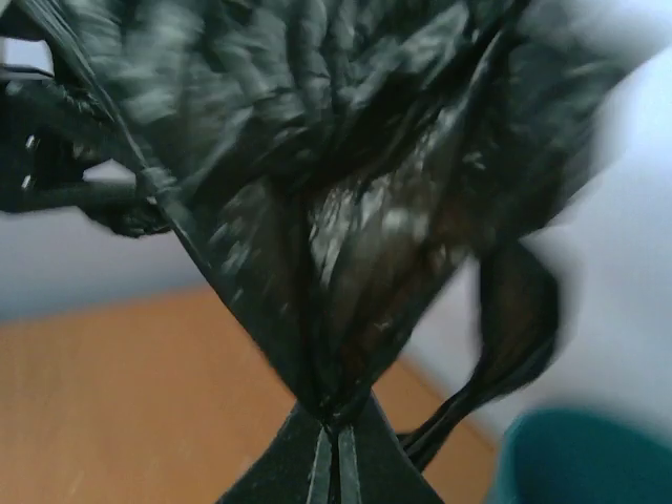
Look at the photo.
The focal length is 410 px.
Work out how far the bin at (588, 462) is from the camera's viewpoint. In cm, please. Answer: Estimated at 40.3 cm.
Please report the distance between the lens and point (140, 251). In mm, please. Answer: It's about 849 mm away.
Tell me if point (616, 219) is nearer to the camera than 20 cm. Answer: no
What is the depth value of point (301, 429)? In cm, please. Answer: Looks like 6.5 cm.
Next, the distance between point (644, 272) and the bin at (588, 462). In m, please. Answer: Estimated: 0.236 m.
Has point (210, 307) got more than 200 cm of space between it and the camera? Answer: no
